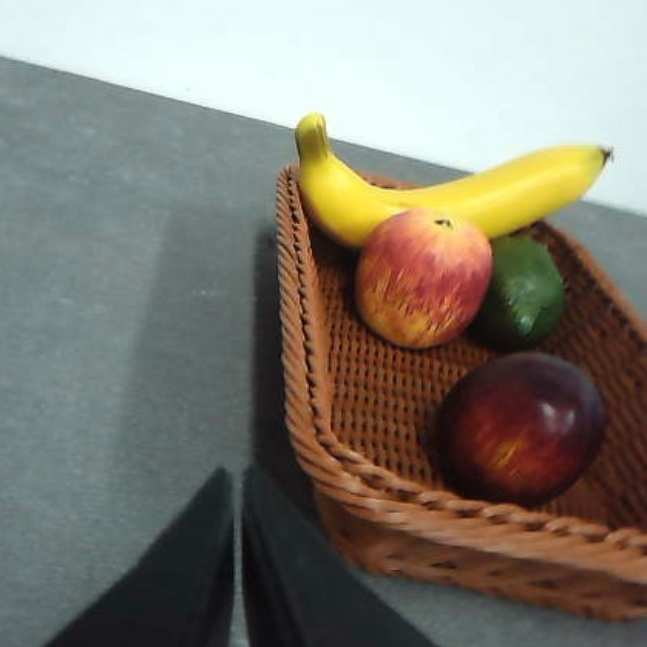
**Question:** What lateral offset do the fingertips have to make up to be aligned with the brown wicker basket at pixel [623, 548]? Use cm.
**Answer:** 12.0 centimetres right

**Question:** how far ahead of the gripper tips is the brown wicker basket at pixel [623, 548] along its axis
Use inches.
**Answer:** 3.0 inches

